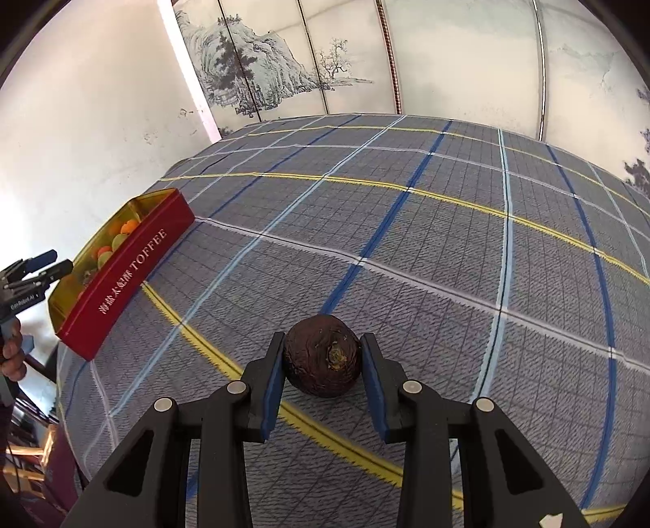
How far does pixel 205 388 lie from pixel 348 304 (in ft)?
0.354

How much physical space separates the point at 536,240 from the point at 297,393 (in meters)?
0.218

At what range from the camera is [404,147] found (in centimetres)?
31.1

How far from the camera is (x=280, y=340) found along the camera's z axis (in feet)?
0.353

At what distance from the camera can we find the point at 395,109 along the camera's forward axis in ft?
2.351

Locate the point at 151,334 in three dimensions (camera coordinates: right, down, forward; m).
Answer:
(-0.149, 0.050, 0.176)

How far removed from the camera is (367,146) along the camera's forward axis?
1.094 ft

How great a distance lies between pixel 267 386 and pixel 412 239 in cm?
15.4

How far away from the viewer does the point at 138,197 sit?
0.316 metres

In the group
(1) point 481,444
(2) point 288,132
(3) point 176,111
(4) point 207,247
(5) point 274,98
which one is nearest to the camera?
(1) point 481,444

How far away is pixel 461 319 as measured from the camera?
5.18 inches

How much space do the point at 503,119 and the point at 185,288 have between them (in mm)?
890

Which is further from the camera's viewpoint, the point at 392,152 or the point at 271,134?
the point at 271,134

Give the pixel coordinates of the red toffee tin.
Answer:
(122,280)

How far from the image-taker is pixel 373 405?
0.078 m

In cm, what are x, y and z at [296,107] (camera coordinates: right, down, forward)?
(-14.3, -89.7, 110.3)

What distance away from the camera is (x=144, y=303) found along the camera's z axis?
0.206m

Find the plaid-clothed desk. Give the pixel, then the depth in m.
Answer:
[406,244], 0.182 m

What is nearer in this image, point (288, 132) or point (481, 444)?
point (481, 444)
